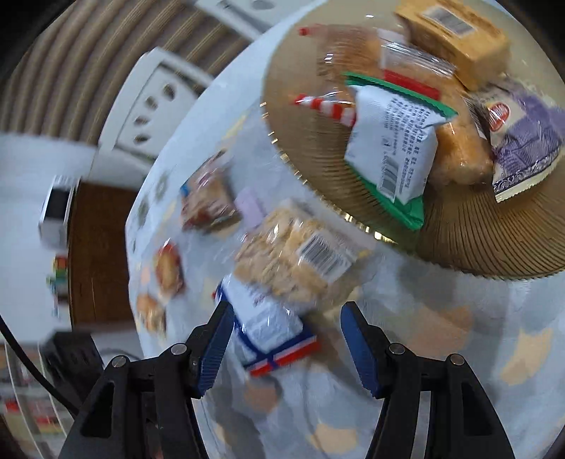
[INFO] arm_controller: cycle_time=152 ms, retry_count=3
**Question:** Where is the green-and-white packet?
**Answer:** It is in the large bowl with other packets.

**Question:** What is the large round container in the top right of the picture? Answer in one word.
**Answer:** Bowl

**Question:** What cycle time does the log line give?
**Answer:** The log line gives a cycle time of 152 ms.

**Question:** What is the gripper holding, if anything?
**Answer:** The gripper isn't holding anything; its black fingers are open.

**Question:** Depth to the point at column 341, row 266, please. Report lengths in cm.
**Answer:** Approximately 13.6 cm

